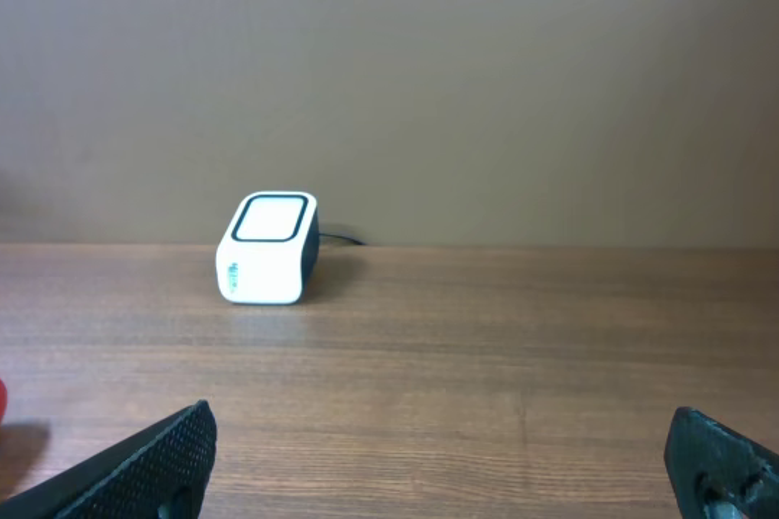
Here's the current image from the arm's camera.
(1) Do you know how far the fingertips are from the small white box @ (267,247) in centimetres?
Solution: 43.2 cm away.
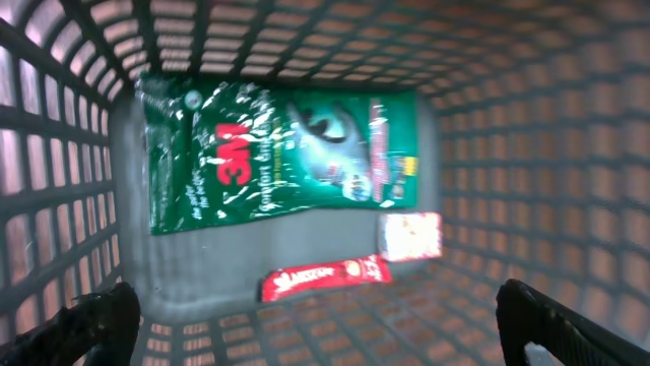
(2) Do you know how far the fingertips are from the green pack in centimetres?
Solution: 24.8 cm away.
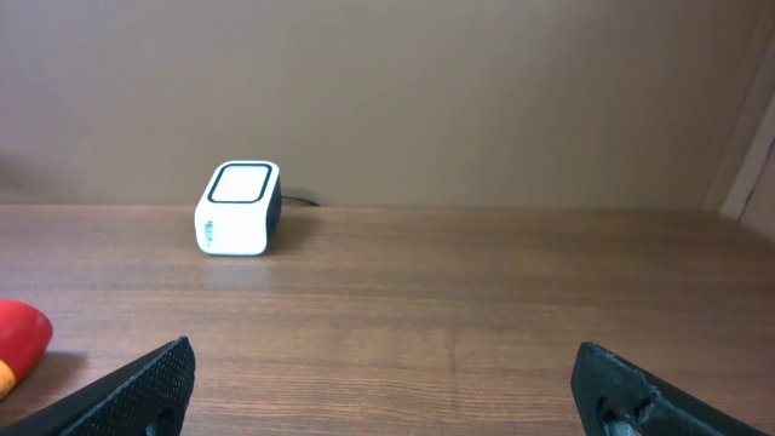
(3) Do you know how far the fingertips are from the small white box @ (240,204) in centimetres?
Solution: 43.5 cm away.
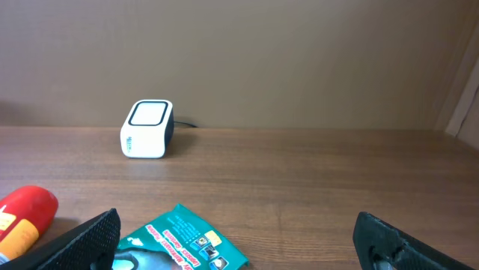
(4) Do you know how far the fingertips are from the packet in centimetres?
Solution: 22.1 cm away.
